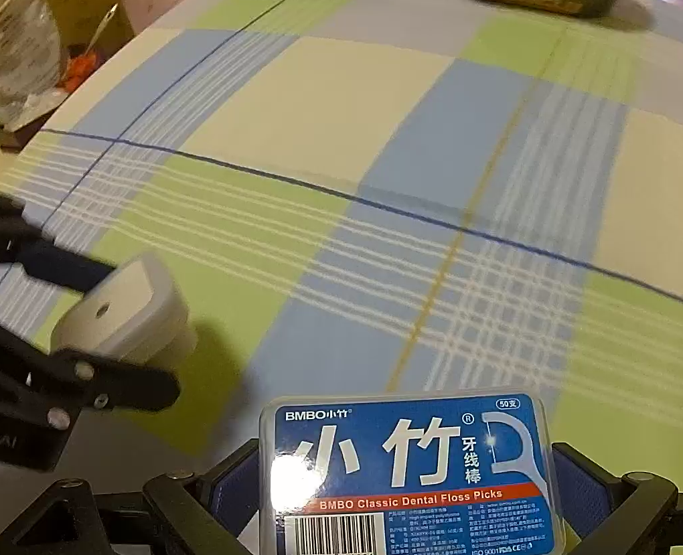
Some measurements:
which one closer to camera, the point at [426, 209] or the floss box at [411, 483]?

floss box at [411, 483]

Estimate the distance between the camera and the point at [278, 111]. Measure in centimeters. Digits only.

34.9

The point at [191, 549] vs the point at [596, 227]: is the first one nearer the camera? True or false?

True

